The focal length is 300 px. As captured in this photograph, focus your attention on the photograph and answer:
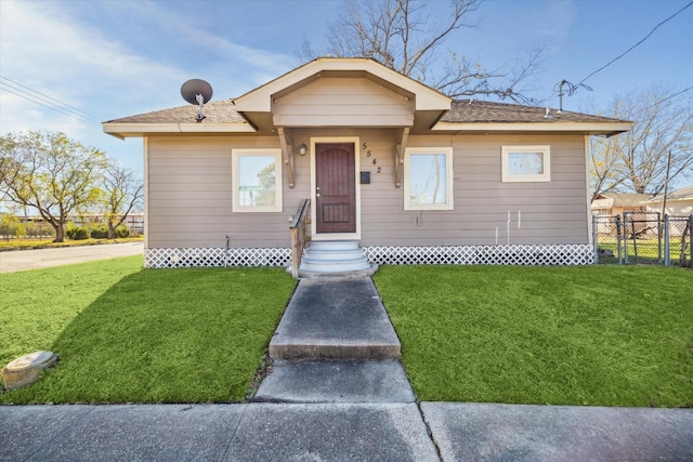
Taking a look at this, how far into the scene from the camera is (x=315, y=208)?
672cm

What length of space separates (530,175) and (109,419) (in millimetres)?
7745

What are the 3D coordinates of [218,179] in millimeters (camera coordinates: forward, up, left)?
(6582, 1130, 2790)

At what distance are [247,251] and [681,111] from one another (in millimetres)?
27932

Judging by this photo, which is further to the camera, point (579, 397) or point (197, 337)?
point (197, 337)

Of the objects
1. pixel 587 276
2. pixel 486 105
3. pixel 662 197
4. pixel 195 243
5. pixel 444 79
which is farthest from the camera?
pixel 662 197

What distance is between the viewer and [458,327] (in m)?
3.26

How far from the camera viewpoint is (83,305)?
3.98m

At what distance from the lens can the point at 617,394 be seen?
2.27 meters

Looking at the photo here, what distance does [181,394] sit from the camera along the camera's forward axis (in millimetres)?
2256

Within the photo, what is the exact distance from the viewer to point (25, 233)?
2023 centimetres

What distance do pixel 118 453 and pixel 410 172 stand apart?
625 centimetres

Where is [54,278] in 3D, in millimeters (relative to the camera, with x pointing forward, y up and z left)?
(5734, -902, 5527)

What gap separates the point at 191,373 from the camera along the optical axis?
250 cm

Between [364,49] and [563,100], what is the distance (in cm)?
970

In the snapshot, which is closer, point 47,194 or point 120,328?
point 120,328

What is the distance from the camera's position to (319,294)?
4.38 meters

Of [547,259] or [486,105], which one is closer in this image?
[547,259]

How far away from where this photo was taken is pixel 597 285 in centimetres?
464

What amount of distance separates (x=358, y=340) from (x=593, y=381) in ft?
6.32

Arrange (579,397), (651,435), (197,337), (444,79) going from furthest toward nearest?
(444,79) > (197,337) > (579,397) > (651,435)

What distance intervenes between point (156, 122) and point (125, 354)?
16.2 ft

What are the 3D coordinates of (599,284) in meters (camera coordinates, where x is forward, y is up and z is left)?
(4.70, -0.82, -3.93)
